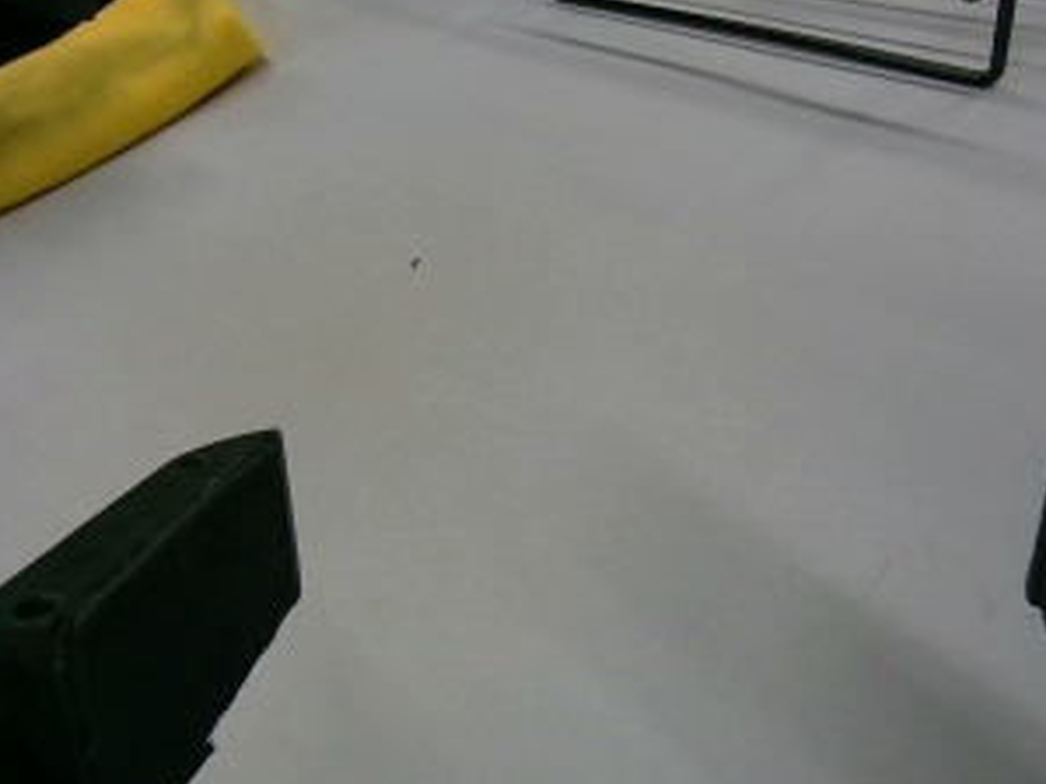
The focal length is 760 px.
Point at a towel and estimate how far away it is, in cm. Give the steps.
Location: (26, 124)
Opposite edges: (25, 58), (84, 169)
Size in pixels = sqrt((84 - 25)**2 + (169 - 58)**2) = 126 px
Actual size ~ 5.6 cm
Distance = focal length * actual size / size in pixels = 760 * 5.6 / 126 = 33.8 cm
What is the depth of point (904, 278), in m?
0.186
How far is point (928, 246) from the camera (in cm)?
19.0
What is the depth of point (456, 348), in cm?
21.5
